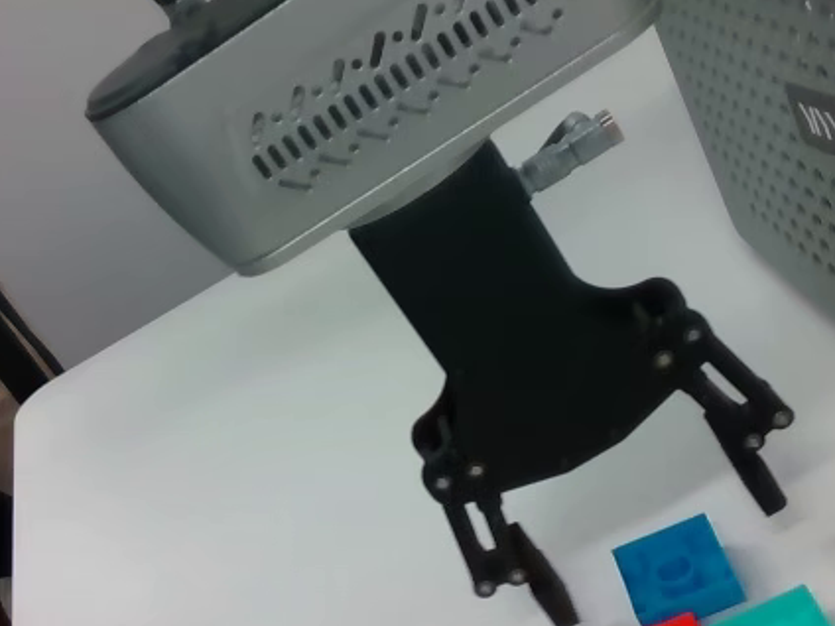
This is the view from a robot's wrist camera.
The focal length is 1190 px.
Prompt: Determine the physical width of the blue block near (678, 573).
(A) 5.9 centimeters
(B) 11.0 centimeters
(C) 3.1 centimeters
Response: C

